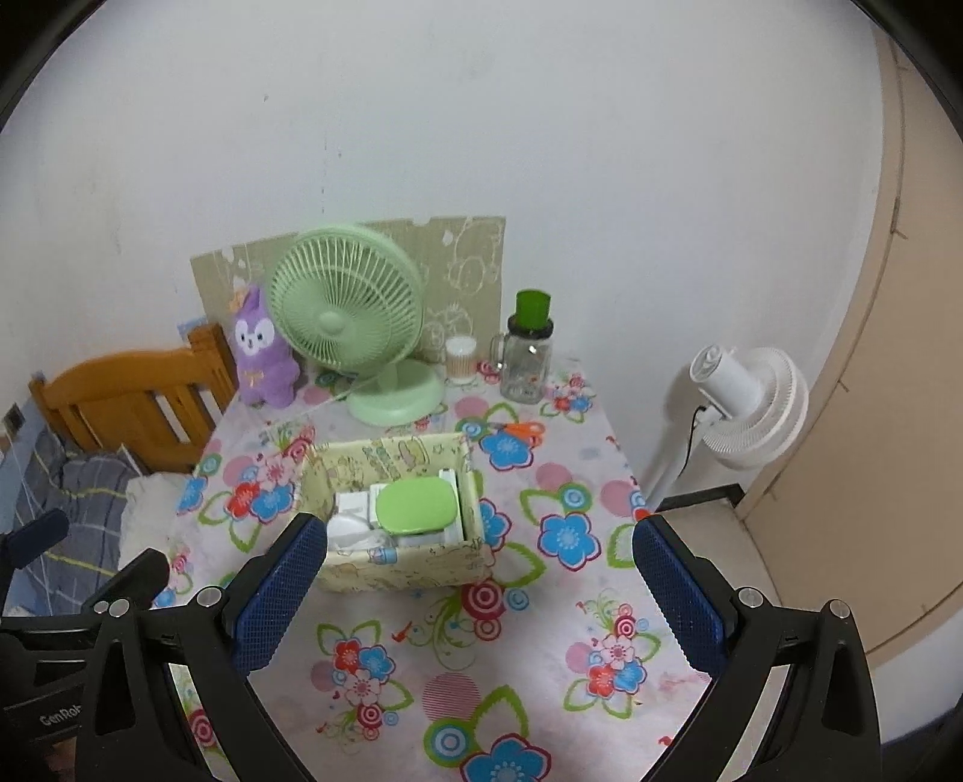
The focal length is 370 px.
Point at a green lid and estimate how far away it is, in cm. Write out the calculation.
Position in the image: (532, 309)
Opposite edges: (530, 330), (534, 289)
Span in pixels = sqrt((534 - 530)^2 + (330 - 289)^2) = 41 px
Actual span ≈ 6.2 cm
Distance from the camera = focal length * actual span / span in pixels = 370 * 6.2 / 41 = 56.0 cm
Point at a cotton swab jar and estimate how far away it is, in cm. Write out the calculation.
Position in the image: (461, 360)
Opposite edges: (461, 336), (461, 383)
Span in pixels = 383 - 336 = 47 px
Actual span ≈ 8.4 cm
Distance from the camera = focal length * actual span / span in pixels = 370 * 8.4 / 47 = 66.1 cm
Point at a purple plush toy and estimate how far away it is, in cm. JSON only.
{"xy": [262, 349], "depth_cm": 55.3}
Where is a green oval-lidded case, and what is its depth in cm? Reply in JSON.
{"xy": [416, 507], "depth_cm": 40.0}
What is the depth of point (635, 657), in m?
0.311
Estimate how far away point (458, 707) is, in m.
0.281
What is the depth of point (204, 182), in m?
0.412
